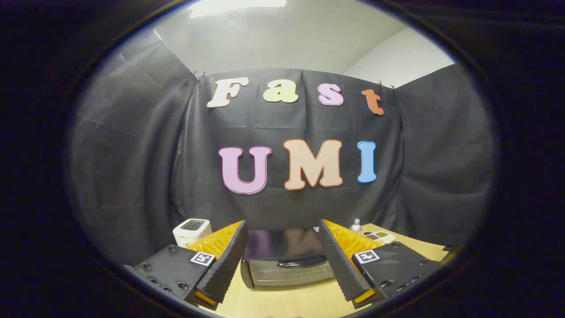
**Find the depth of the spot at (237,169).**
Approx. 30.8 inches.

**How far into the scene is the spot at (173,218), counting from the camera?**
Approx. 25.8 inches.

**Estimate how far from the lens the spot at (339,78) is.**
Approx. 35.3 inches.

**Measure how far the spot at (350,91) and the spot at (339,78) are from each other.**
Approx. 6.3 inches.

